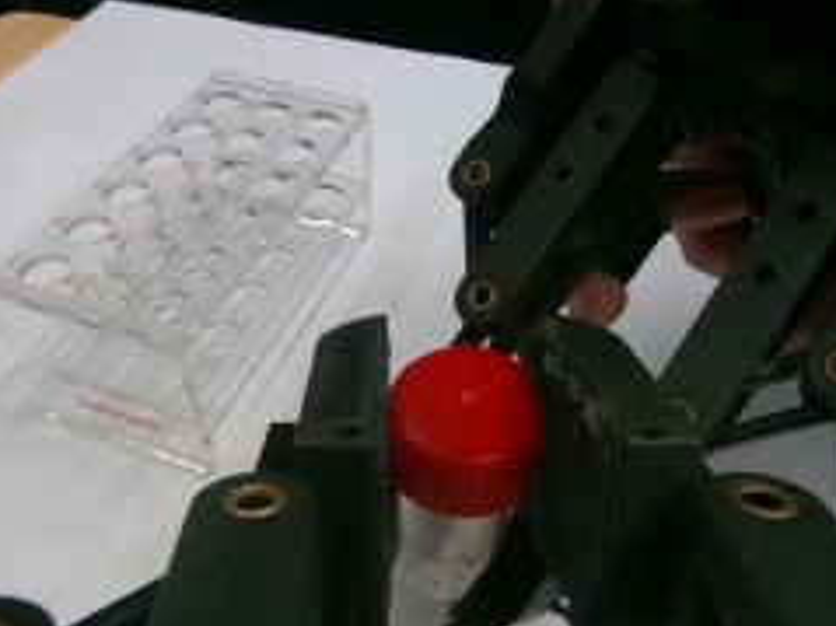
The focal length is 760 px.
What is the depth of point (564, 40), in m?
0.126
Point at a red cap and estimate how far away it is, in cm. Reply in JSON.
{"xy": [466, 424], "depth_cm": 9.8}
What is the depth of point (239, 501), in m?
0.072
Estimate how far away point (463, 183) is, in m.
0.133
